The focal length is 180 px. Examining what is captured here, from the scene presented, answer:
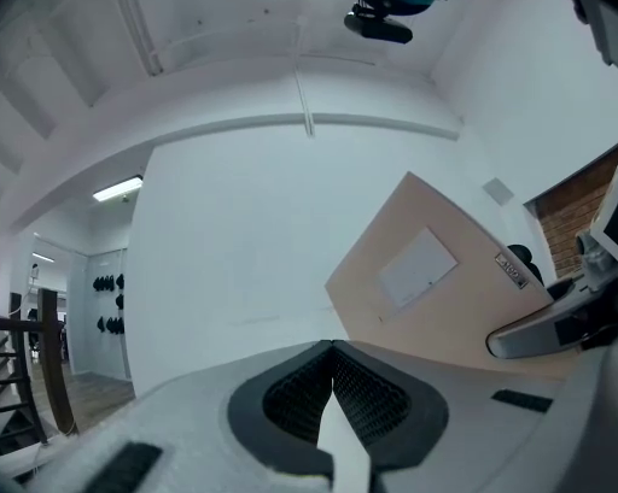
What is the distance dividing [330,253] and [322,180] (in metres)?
0.394

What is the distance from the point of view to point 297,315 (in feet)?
2.284

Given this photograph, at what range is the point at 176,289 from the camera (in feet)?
2.310

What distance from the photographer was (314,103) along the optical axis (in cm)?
104.7

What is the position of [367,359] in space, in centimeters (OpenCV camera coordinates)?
(2.8, 5.7, 7.8)

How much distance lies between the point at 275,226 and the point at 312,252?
7.97 inches

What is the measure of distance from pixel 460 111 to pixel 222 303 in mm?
2358

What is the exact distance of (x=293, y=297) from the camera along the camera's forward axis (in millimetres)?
718

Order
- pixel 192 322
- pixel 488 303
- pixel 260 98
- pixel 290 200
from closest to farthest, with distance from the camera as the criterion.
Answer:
pixel 488 303, pixel 192 322, pixel 290 200, pixel 260 98

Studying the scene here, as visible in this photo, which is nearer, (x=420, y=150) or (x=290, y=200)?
(x=290, y=200)

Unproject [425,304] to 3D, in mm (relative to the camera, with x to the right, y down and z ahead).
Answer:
(135, 68, 182)

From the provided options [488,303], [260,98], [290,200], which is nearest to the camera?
[488,303]

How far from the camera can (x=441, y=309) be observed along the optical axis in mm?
165

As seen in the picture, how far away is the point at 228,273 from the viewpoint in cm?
73.8

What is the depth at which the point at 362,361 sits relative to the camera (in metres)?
0.078

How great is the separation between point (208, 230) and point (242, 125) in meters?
0.713

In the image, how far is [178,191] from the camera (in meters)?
0.858

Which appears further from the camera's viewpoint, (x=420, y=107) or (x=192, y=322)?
(x=420, y=107)

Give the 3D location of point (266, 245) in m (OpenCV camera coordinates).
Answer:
(-0.185, -0.006, 0.783)

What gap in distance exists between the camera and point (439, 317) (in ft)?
0.541

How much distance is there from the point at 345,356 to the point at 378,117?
1413 mm

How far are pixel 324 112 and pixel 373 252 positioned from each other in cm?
114.9

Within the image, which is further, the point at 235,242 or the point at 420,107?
the point at 420,107
